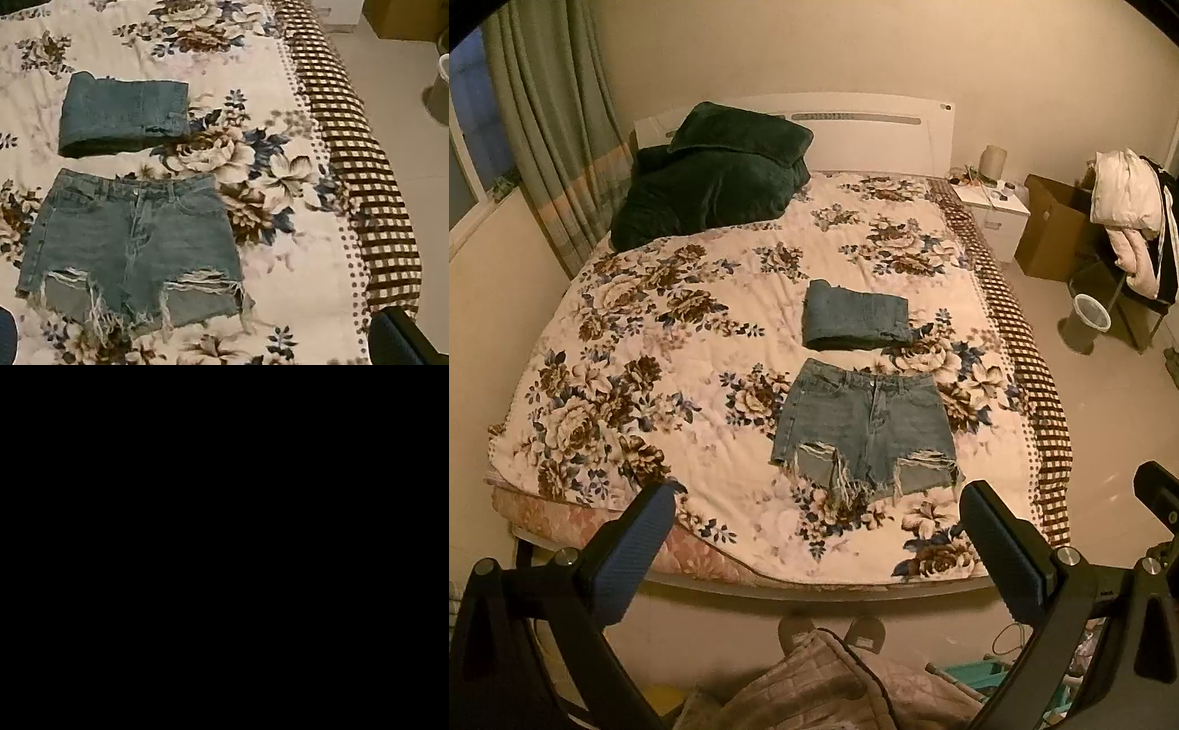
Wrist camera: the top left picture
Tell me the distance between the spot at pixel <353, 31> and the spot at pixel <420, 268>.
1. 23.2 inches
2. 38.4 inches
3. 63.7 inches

3

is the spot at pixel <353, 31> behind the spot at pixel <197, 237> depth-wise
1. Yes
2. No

1

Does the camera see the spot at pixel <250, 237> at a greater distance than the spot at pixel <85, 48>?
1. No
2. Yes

1

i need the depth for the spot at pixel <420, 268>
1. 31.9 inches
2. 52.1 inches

1

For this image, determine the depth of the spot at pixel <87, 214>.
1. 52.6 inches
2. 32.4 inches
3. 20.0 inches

2

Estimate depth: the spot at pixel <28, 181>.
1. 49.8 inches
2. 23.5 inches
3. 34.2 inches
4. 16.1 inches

3

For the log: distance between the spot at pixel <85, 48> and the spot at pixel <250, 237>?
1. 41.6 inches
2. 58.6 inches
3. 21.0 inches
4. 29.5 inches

4

